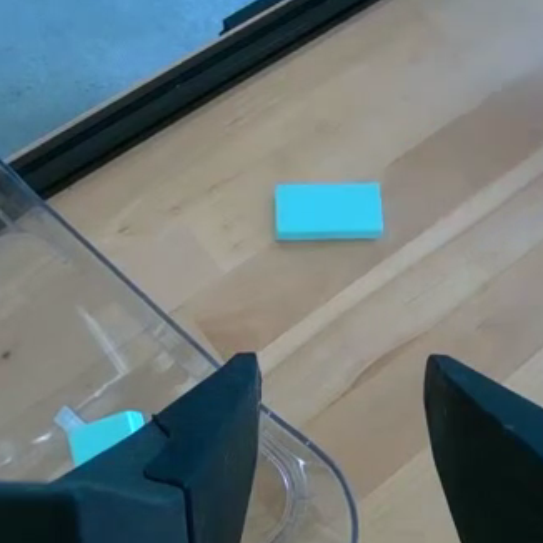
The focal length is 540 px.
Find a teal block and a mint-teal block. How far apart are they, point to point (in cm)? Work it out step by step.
Teal block: pixel (94, 437), depth: about 25.9 cm
Mint-teal block: pixel (323, 210), depth: about 31.3 cm
Gap across the image: about 16.3 cm
Depth gap = 31.3 - 25.9 = 5.4 cm
Straight-line distance = sqrt(gap across the image^2 + depth gap^2) = sqrt(16.3^2 + 5.4^2) = 17.2 cm
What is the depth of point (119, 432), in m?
0.259
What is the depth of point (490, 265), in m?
0.321
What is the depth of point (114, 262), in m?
0.311
